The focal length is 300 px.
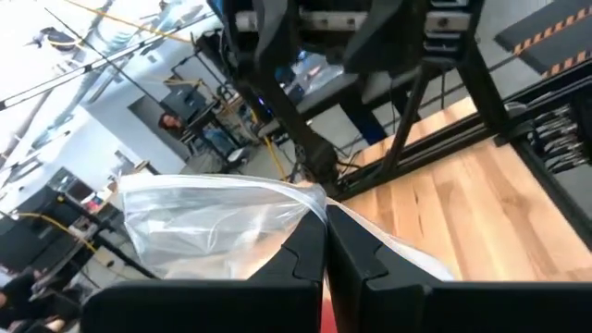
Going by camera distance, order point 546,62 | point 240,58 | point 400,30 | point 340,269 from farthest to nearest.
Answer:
point 546,62 → point 240,58 → point 400,30 → point 340,269

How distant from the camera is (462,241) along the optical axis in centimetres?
45.5

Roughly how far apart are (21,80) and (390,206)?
4.200m

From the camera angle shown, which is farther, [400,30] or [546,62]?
[546,62]

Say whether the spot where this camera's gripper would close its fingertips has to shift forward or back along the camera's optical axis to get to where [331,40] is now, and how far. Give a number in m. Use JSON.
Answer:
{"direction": "forward", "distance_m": 0.122}

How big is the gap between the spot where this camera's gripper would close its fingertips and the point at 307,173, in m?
0.584

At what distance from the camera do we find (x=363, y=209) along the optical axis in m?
0.661

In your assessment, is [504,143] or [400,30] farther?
[504,143]

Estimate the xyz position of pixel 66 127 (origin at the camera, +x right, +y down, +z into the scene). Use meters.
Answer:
(-3.339, -0.607, 4.262)

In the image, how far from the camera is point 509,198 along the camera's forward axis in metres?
0.456

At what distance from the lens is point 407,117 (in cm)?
58.3

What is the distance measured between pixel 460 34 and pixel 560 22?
2.823 meters

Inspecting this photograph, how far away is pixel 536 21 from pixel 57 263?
416.9 centimetres

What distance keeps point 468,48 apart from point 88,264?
3.109 meters

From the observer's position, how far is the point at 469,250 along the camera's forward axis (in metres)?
0.437

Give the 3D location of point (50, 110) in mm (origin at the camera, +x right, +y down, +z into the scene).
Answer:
(-3455, -820, 4129)

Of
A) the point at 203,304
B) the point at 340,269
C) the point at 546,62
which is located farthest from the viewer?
the point at 546,62

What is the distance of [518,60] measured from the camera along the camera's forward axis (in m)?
2.140

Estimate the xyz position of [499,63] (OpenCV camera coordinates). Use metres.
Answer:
(1.535, -0.811, 2.268)

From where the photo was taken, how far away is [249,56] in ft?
0.876

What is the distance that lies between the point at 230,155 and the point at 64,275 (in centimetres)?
254.6

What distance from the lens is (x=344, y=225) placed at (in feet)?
0.283

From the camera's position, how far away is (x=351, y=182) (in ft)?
2.419

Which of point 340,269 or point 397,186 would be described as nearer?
point 340,269

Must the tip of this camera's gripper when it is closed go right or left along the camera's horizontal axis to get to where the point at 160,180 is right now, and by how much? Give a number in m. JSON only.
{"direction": "left", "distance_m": 0.067}

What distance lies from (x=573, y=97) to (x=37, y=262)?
304.0 cm

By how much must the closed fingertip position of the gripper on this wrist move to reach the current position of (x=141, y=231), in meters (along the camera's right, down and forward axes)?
(-0.074, 0.006, 0.012)
